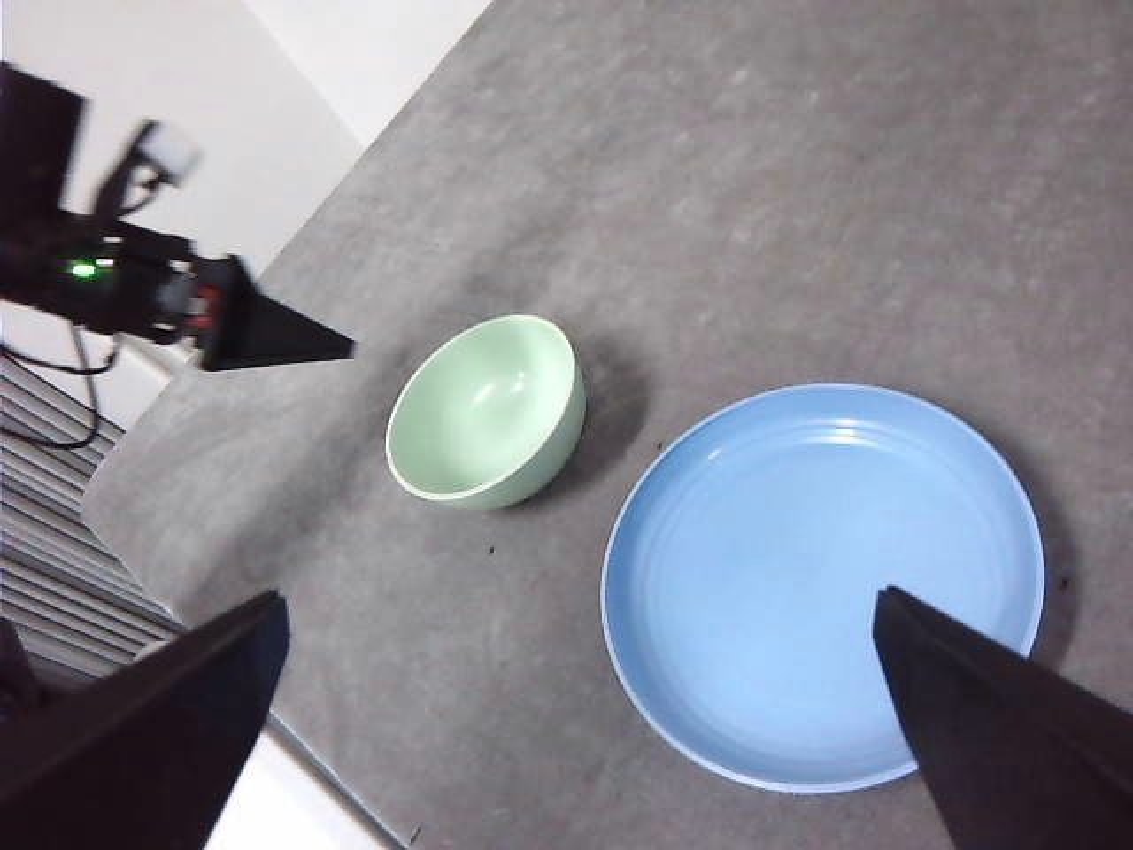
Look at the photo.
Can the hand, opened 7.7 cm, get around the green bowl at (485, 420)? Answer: No
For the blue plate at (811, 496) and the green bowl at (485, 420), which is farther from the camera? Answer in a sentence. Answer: In terms of distance to the camera, between the blue plate at (811, 496) and the green bowl at (485, 420) the larger belongs to the green bowl.
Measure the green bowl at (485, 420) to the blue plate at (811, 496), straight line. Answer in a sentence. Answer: distance from the green bowl at (485, 420) to the blue plate at (811, 496) is roughly 0.239 m
